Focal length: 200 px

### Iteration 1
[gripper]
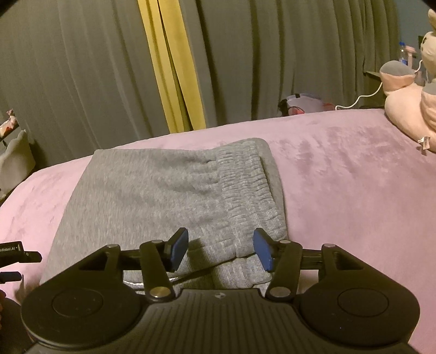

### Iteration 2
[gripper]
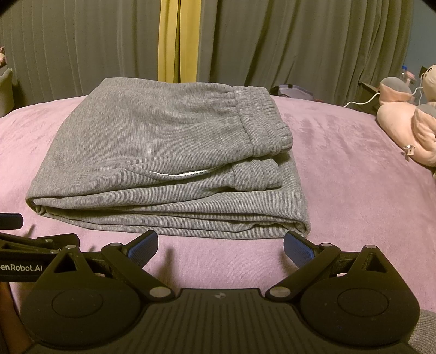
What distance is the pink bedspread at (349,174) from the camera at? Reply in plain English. Depth: 28.1 centimeters.
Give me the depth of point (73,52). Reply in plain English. 82.4 centimeters from the camera.
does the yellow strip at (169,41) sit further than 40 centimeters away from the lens yes
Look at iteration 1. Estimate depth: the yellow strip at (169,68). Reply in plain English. The yellow strip at (169,68) sits about 99.0 centimeters away.
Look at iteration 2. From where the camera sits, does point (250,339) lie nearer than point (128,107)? yes
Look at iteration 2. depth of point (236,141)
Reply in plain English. Depth: 20.8 centimeters.
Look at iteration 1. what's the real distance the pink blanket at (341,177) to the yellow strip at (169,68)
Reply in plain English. My estimate is 107.8 centimeters.
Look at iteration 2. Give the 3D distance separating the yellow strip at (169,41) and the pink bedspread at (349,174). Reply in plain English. ~111.6 centimeters
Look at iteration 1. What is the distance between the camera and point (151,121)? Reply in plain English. Roughly 117.9 centimeters from the viewpoint.
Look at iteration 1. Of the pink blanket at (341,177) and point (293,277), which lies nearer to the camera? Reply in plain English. Point (293,277) is the nearer one.
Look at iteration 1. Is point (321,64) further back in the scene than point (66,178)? yes
